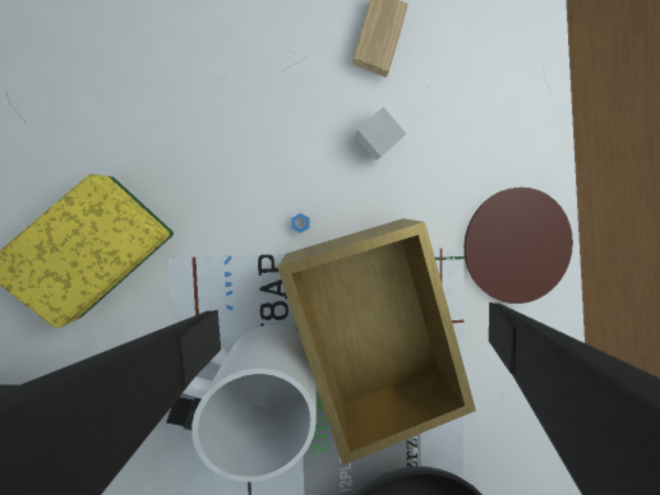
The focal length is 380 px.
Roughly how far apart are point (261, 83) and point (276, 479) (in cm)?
30.1

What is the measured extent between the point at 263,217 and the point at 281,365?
112mm

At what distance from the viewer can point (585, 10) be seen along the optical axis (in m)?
1.165

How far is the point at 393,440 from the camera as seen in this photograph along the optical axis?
251mm

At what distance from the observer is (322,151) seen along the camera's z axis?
293 millimetres

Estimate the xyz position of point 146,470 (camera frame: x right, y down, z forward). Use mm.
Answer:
(-129, 162, 315)

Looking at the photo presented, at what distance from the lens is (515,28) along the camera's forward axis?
0.285 m

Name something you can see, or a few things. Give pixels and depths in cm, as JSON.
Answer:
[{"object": "sponge", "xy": [78, 250], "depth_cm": 27.1}, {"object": "bin", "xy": [377, 336], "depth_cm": 30.6}, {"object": "mug", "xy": [255, 406], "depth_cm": 30.6}, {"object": "nut", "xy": [298, 229], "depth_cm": 29.2}, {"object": "coaster", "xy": [518, 245], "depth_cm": 30.1}, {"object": "block", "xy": [379, 133], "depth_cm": 26.8}]

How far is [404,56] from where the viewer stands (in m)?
0.286

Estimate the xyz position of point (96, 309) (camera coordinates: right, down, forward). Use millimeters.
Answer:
(-156, 42, 301)

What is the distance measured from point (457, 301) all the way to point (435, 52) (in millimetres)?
200

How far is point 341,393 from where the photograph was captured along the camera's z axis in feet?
1.017

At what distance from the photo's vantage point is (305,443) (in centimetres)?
23.1

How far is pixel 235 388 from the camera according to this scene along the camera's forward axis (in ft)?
1.003
